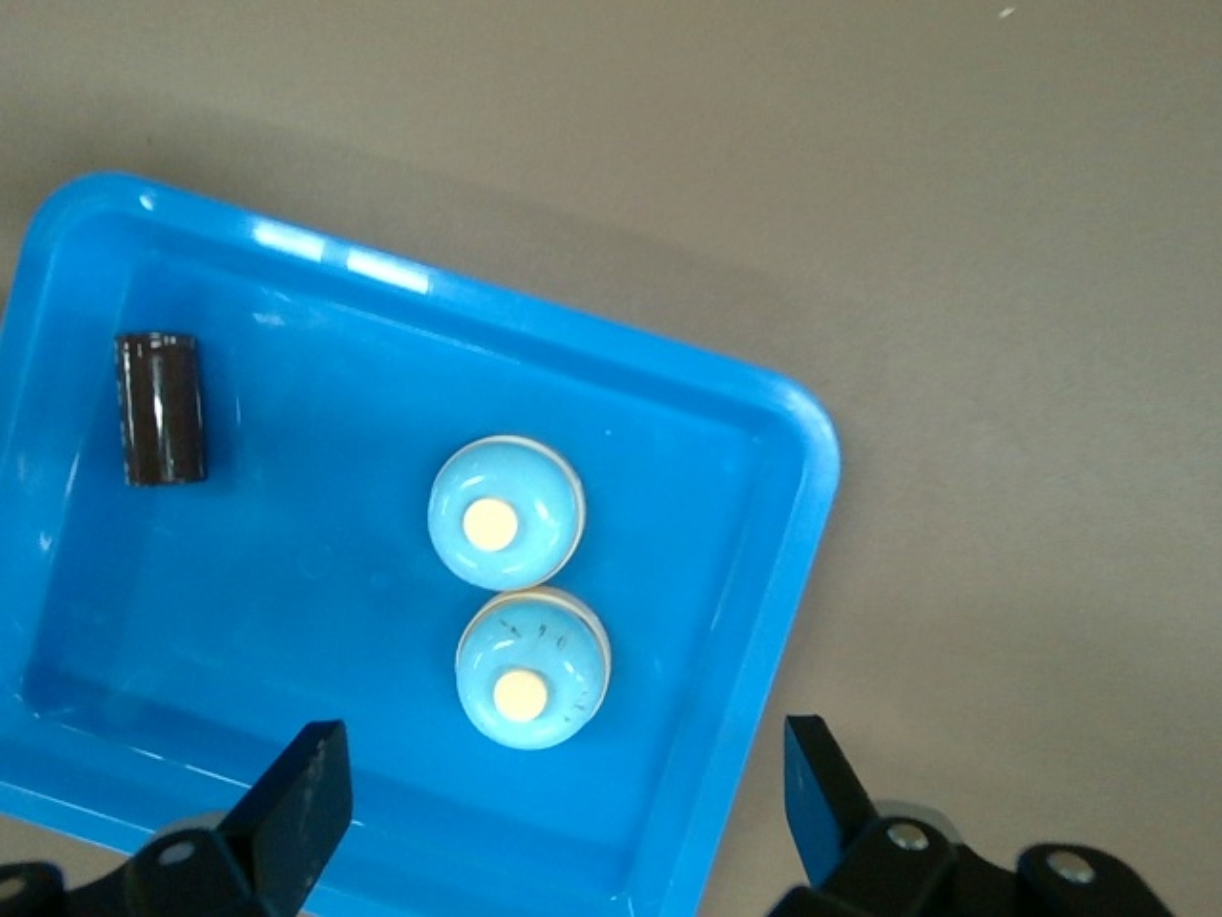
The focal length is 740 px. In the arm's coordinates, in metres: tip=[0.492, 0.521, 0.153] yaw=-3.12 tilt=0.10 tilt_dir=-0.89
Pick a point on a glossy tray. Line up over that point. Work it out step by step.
Glossy tray: pixel (184, 621)
Going straight down, the gripper lands at: (609, 590)
Offset right in the picture ≈ -0.188 m
Offset up in the picture ≈ -0.014 m
Picture right, in the arm's axes = (cos(yaw), sin(yaw)) = (cos(-3.12), sin(-3.12)) = (-1.000, -0.022)
Picture up, in the arm's axes = (-sin(yaw), cos(yaw)) = (0.022, -1.000)
Move = offset right × picture right + offset up × picture up = -0.188 × (-1.000, -0.022) + (-0.014) × (0.022, -1.000) = (0.188, 0.018) m
Goal = tip + move = (0.492, 0.521) + (0.188, 0.018) = (0.680, 0.539) m
Distance to move = √(0.188² + 0.018²) = 0.189 m
Lined up already (within 0.02 m)? 0.189 ≥ 0.02, so no
